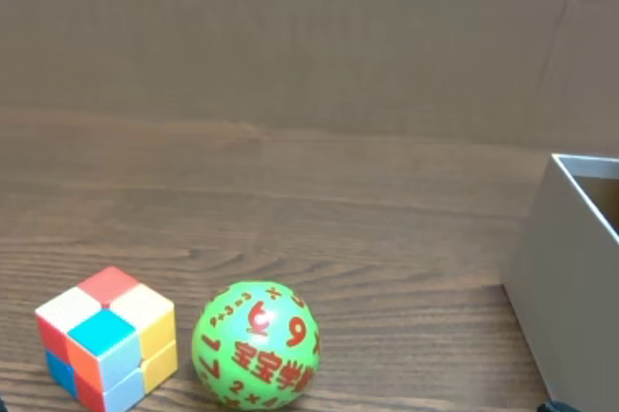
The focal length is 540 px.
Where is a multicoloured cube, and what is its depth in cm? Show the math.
Pixel: (109, 320)
Endpoints: (56, 380), (161, 295)
Span in the image = √((161 − 56)² + (380 − 295)²) = 135 px
True span ≈ 7.0 cm
Depth = focal length × true span / span in the image = 540 × 7.0 / 135 = 28.0 cm
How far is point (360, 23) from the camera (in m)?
0.53
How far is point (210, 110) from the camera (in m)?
0.60
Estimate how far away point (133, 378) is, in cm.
26.7
